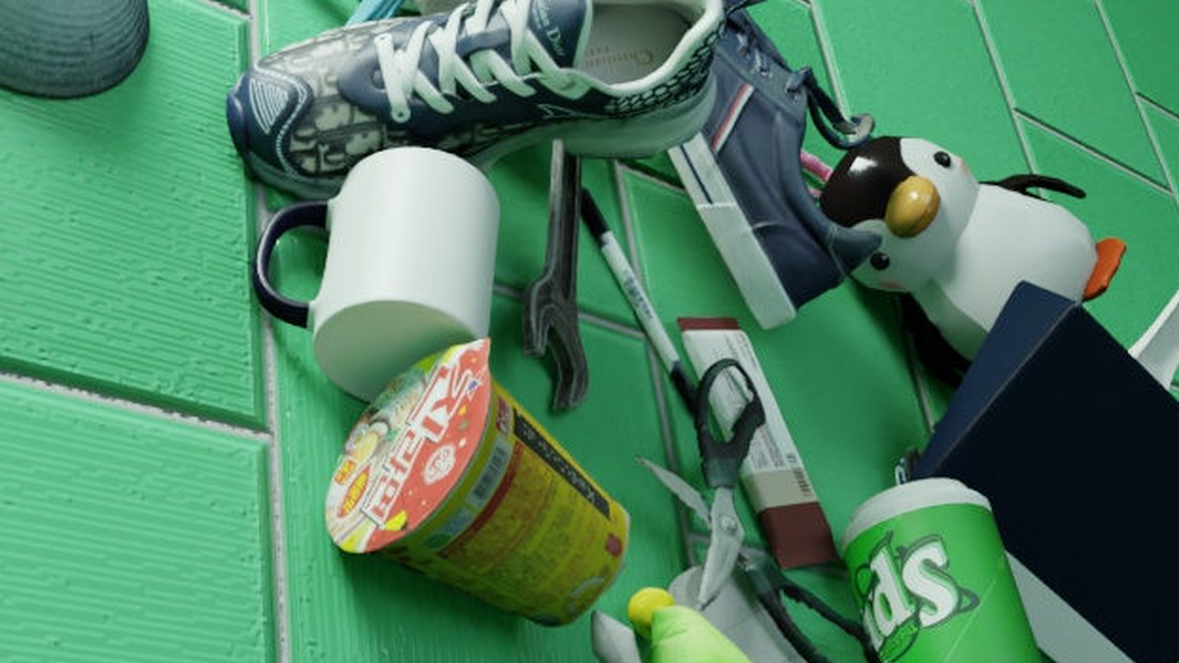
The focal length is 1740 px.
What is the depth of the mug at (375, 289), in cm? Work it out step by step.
Endpoints: (267, 311), (485, 176)
Actual size: about 12.1 cm
Size in pixels = sqrt((485 - 267)^2 + (311 - 176)^2) = 256 px
Distance from the camera = focal length * actual size / size in pixels = 1740 * 12.1 / 256 = 82.2 cm
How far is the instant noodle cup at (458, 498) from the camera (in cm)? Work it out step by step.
Endpoints: (388, 384), (575, 620)
Actual size: about 13.5 cm
Size in pixels = sqrt((575 - 388)^2 + (620 - 384)^2) = 301 px
Distance from the camera = focal length * actual size / size in pixels = 1740 * 13.5 / 301 = 78.0 cm
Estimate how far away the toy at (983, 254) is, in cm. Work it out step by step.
Endpoints: (834, 163), (978, 351)
Actual size: about 16.0 cm
Size in pixels = sqrt((978 - 834)^2 + (351 - 163)^2) = 237 px
Distance from the camera = focal length * actual size / size in pixels = 1740 * 16.0 / 237 = 117.5 cm
